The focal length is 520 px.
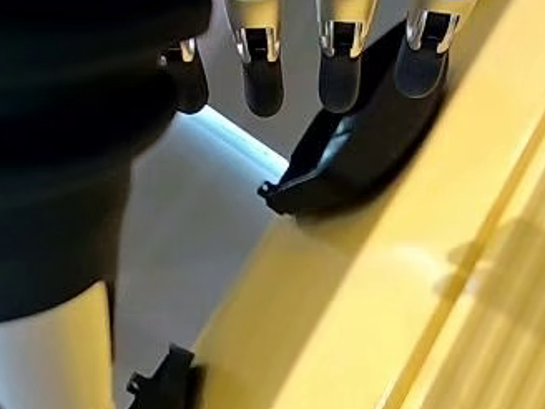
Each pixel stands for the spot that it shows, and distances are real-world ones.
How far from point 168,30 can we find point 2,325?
3.9 centimetres

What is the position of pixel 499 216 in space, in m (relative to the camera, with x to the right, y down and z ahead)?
(0.077, 0.004, 0.172)

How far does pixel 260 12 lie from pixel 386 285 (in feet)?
0.397

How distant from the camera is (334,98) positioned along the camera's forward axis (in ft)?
0.606

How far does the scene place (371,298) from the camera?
0.726 feet

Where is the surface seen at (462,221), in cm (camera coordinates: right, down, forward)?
(6.9, 0.6, 18.5)

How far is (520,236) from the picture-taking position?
160 millimetres

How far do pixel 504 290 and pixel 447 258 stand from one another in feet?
0.081

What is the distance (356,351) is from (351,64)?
11.0 cm

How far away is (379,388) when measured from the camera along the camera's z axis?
170 mm

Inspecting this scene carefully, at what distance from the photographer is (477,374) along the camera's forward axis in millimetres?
154

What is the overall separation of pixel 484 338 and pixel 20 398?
0.129 meters

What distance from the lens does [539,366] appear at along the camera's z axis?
0.155 m

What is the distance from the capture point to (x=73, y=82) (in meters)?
0.053

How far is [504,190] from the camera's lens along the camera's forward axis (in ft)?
0.566

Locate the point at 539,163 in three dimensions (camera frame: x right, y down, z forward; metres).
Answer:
(0.088, -0.013, 0.166)

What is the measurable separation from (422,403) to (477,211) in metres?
0.067

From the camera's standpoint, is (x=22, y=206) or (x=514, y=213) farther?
(x=514, y=213)

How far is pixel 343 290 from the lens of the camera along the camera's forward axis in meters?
0.261
